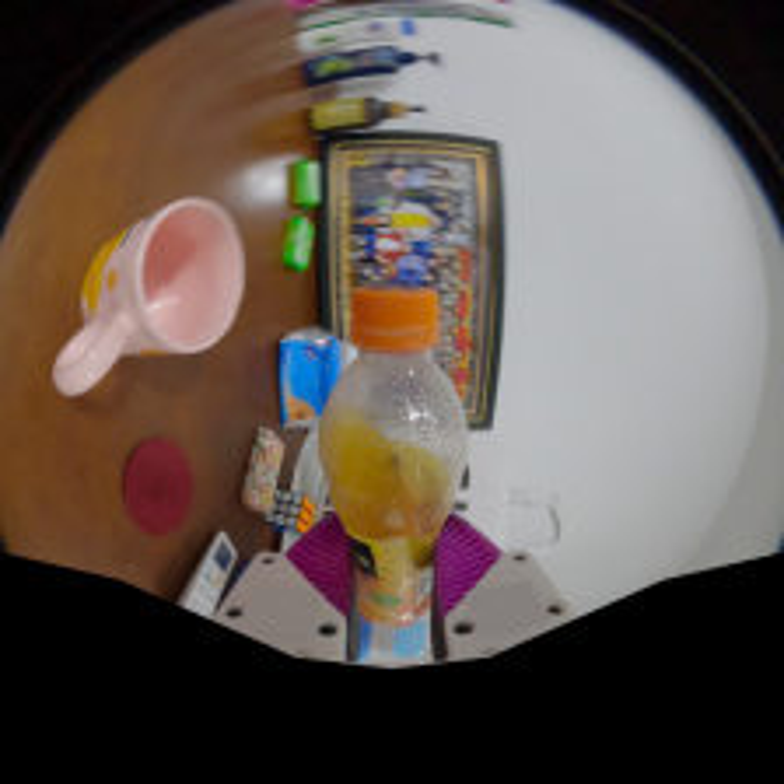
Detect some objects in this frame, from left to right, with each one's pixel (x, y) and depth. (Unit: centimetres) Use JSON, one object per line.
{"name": "dark red round coaster", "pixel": [155, 477], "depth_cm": 23.5}
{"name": "white calculator", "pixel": [218, 561], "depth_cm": 30.2}
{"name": "patterned small box", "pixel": [267, 456], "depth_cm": 44.5}
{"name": "rubik's cube", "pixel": [292, 509], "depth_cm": 47.0}
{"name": "green box", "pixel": [299, 232], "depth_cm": 48.2}
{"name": "green box", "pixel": [306, 173], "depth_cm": 46.1}
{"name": "blue snack package", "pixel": [309, 358], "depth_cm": 53.6}
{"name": "framed group photo", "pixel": [400, 208], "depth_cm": 59.3}

